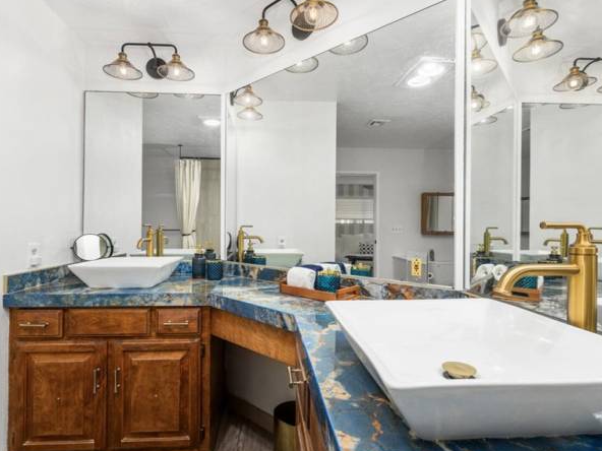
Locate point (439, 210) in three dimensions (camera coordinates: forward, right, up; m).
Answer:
(1.45, 0.59, 0.06)

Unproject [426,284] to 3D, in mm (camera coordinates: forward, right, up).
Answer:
(1432, 532, -255)

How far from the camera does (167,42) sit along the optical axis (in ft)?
7.19

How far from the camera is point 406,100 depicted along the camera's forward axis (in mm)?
1534

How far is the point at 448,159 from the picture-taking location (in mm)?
1425

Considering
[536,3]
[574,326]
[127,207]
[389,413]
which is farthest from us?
[127,207]

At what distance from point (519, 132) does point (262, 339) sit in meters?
1.23

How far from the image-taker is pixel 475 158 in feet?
4.51

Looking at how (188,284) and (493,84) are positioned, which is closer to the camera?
(493,84)

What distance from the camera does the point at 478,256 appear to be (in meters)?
1.35

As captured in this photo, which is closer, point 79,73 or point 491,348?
point 491,348

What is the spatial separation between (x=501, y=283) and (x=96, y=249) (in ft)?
7.55

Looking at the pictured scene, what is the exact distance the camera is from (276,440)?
1675 mm

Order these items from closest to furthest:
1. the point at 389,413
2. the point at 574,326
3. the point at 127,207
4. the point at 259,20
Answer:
the point at 389,413 < the point at 574,326 < the point at 259,20 < the point at 127,207

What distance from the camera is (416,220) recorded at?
1.52 metres

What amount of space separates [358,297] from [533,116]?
37.0 inches

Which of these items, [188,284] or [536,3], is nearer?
[536,3]

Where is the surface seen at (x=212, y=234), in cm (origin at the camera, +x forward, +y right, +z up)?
(226, -62, -6)

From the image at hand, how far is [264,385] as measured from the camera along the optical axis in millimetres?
2054

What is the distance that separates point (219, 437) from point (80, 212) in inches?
67.2

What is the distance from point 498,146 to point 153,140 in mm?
2034

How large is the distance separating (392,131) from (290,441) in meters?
1.61

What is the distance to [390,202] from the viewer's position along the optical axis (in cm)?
161
